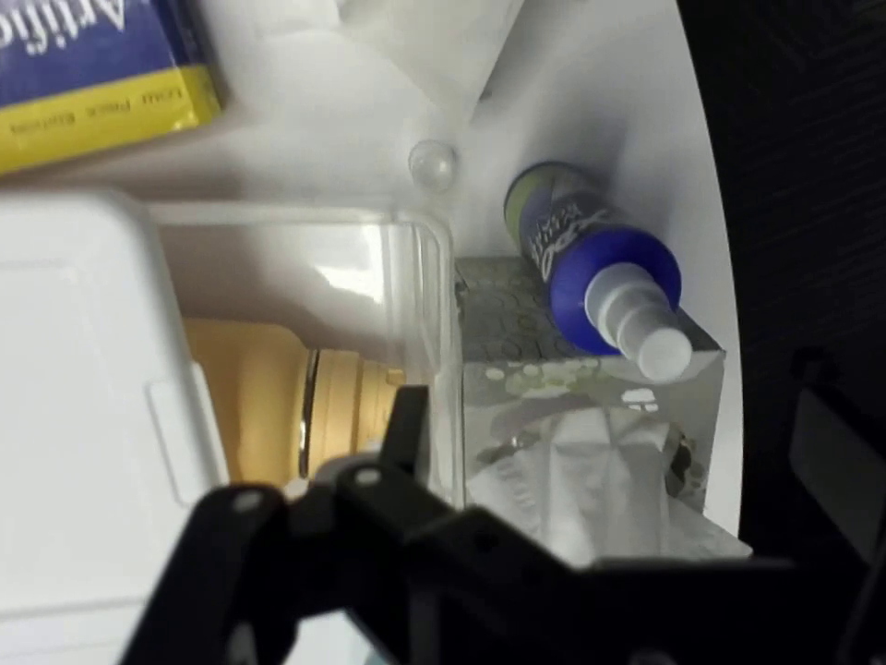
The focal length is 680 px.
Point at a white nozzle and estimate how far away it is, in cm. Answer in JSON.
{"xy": [627, 306], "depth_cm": 22.7}
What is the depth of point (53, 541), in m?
0.280
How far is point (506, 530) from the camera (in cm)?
9.4
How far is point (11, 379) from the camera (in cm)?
25.1
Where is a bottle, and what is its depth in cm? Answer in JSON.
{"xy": [606, 266], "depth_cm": 24.5}
